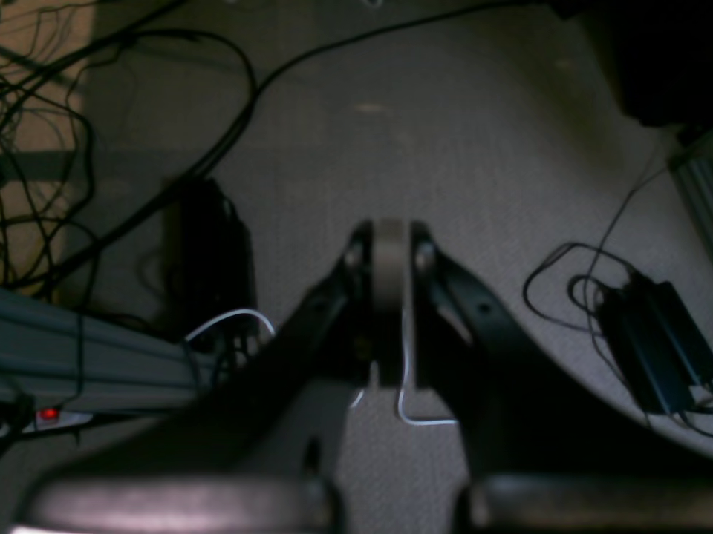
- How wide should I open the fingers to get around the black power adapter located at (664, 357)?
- For the black power adapter located at (664, 357), the width is 6.8 in.
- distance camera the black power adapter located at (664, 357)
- The depth of the black power adapter located at (664, 357) is 30.9 in.
